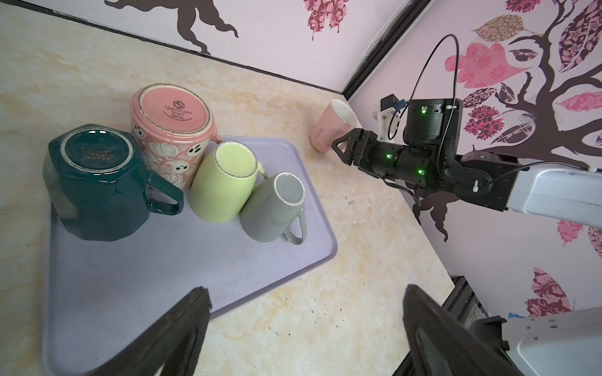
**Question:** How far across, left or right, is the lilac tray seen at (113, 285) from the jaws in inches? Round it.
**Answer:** left: 8

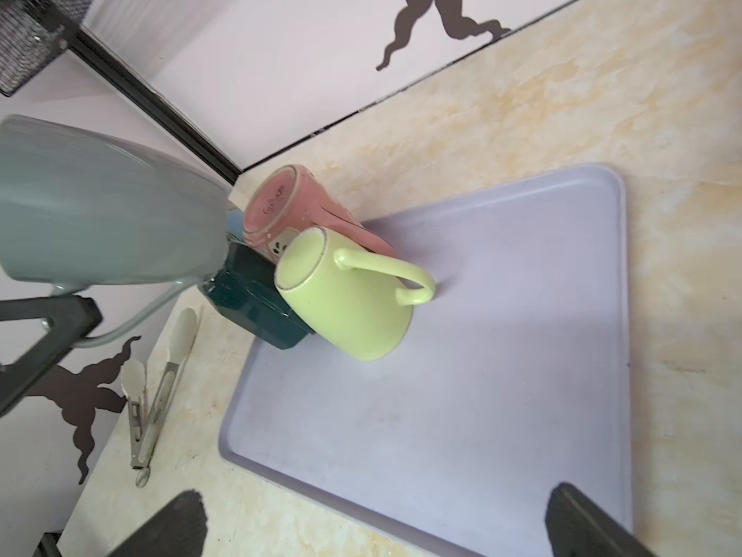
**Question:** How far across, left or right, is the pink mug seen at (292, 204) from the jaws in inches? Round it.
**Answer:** left: 3

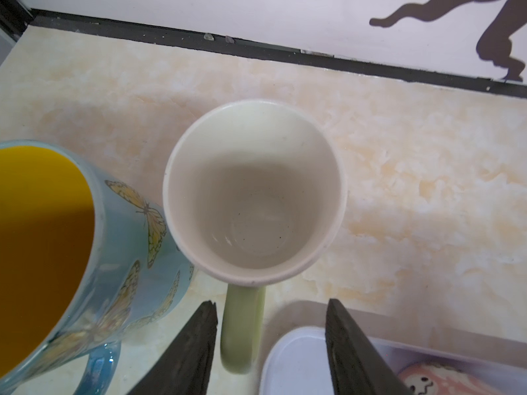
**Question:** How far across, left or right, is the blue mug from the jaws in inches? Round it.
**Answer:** left: 2

